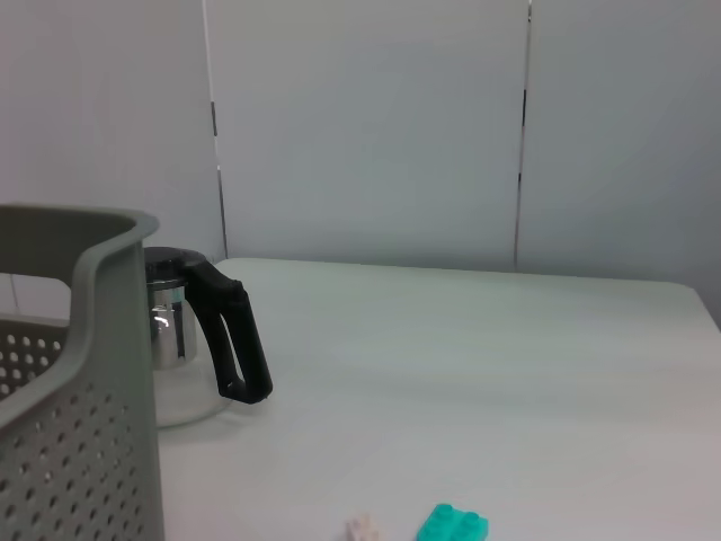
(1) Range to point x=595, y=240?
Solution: 80.4 cm
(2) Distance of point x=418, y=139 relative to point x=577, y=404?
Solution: 40.3 cm
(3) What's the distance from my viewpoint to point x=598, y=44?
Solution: 74.0 cm
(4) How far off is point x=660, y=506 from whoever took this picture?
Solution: 40.5 cm
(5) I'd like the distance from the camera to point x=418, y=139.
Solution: 81.5 cm
